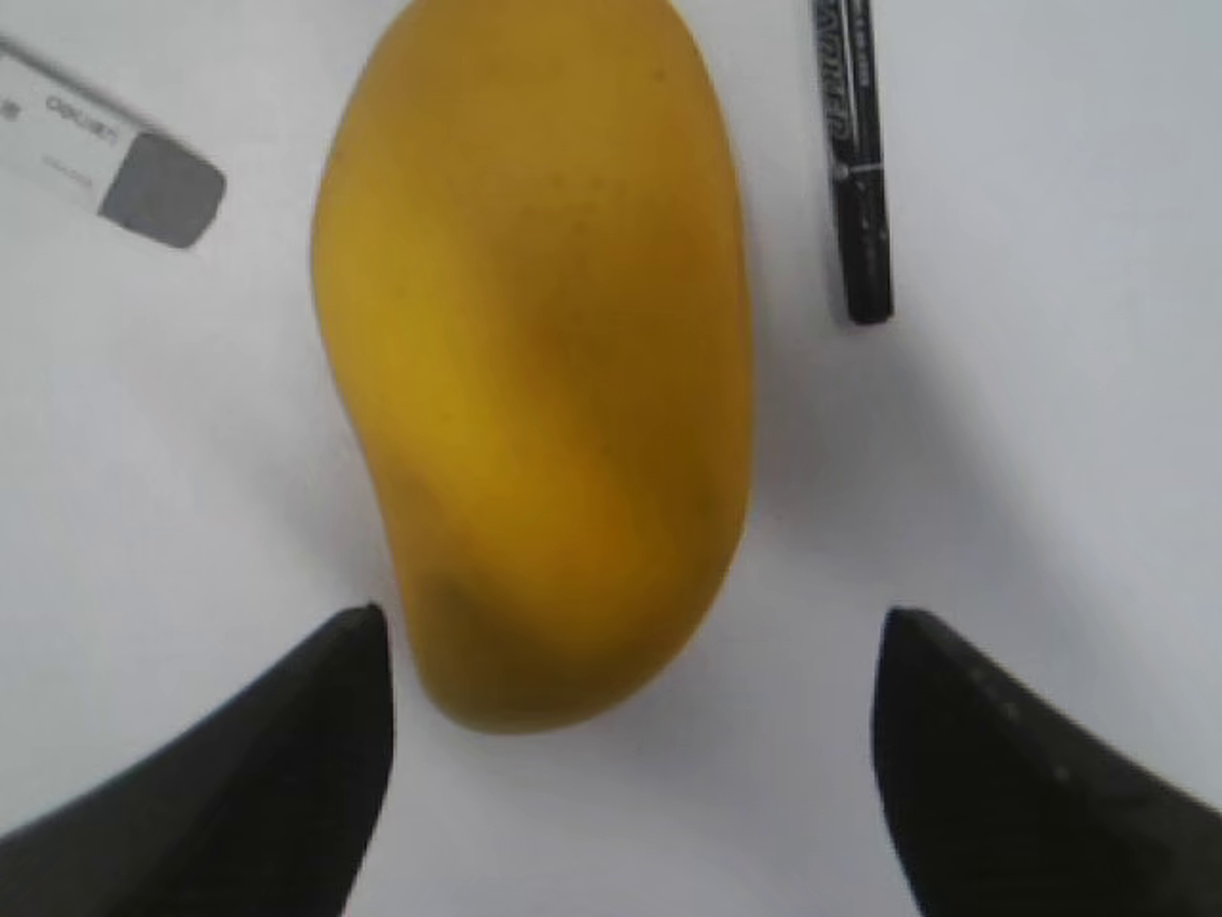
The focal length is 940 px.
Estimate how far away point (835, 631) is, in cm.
19.2
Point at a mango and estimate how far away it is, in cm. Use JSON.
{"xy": [531, 266], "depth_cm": 11.8}
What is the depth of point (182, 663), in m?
0.181
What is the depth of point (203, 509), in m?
0.176
